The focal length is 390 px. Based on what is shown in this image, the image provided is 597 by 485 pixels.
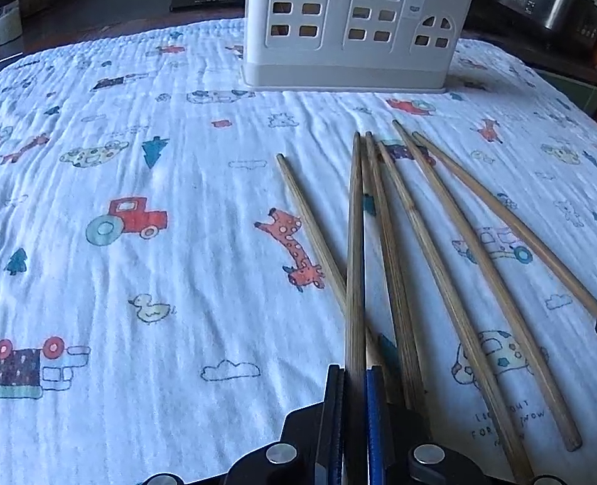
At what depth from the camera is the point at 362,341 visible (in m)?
0.140

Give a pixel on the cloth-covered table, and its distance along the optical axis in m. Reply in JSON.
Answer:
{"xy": [39, 264], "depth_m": 0.166}

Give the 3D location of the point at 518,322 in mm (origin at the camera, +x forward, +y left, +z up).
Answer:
(155, -100, -36)

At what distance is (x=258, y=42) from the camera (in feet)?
0.905

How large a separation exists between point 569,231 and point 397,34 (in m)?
0.207

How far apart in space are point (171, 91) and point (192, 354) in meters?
0.240

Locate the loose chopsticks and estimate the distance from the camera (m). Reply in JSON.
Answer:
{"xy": [446, 283], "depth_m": 0.168}

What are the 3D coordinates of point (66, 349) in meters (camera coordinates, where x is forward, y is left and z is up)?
(0.138, 0.100, -0.041)

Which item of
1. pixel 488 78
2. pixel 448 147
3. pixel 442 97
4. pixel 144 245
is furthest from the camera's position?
pixel 488 78

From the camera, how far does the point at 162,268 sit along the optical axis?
169mm

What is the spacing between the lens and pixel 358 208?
196 mm

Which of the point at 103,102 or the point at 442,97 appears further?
the point at 442,97

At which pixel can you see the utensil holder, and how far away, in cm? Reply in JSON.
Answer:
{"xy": [353, 26], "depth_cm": 27.2}

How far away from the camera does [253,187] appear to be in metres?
0.211

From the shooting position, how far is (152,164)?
0.731 feet

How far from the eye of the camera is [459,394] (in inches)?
5.28

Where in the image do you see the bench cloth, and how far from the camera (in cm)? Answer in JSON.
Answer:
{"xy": [102, 314], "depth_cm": 15.1}

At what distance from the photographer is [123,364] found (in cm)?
13.6

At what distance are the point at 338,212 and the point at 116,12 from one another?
690 millimetres

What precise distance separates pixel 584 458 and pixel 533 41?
3.434ft

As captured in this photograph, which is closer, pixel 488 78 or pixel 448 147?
pixel 448 147
